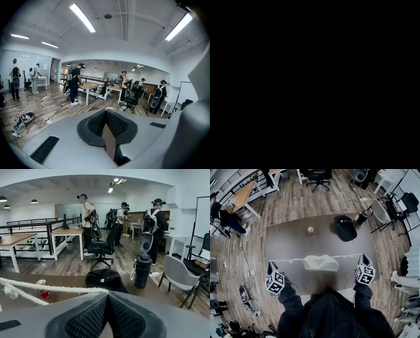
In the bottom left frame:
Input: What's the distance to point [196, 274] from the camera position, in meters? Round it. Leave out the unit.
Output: 1.2
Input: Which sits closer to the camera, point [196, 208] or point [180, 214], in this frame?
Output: point [196, 208]
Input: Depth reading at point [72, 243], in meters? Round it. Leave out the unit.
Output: 3.4
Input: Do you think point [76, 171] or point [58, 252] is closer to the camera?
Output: point [76, 171]
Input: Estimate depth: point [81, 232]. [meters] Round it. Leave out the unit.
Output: 2.4
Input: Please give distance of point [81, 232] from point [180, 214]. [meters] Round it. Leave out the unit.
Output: 2.8
